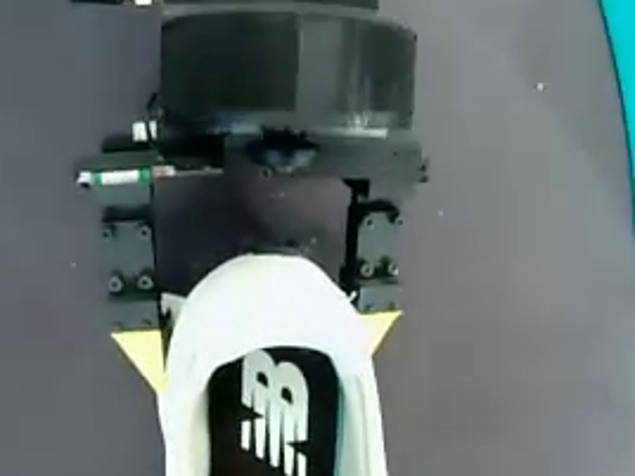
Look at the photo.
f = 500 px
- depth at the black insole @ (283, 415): 7.9in
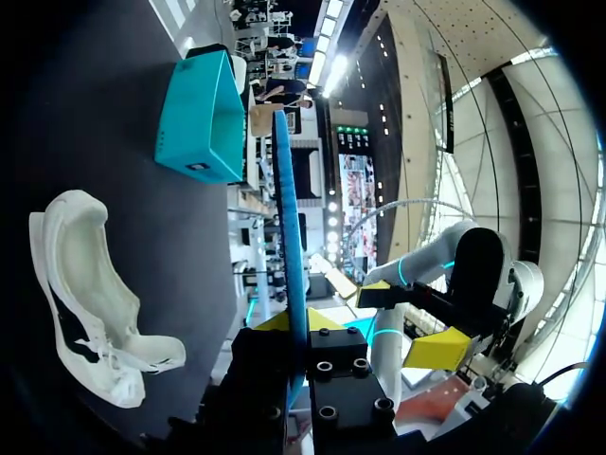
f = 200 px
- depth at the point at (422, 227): 202.7in
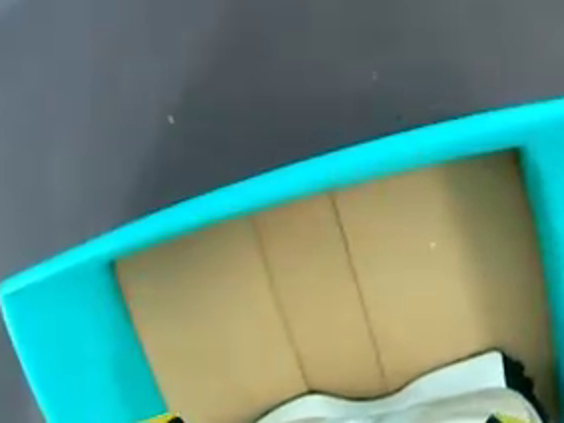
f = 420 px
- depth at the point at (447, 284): 11.7in
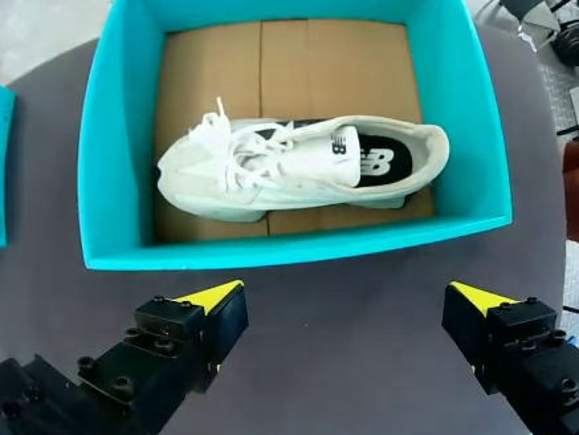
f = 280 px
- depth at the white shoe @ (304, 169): 8.8in
